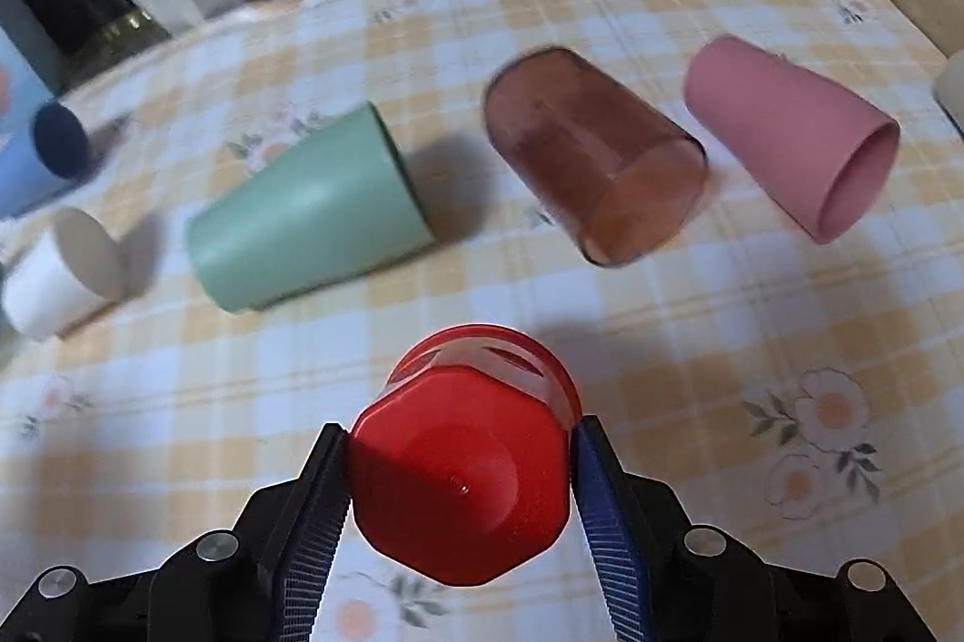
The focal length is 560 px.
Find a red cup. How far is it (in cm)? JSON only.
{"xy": [462, 473], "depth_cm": 10.8}
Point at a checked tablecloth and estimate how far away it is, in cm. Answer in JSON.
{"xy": [649, 336], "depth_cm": 23.4}
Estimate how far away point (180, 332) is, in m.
0.281
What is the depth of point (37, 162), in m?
0.329
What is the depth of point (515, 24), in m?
0.369
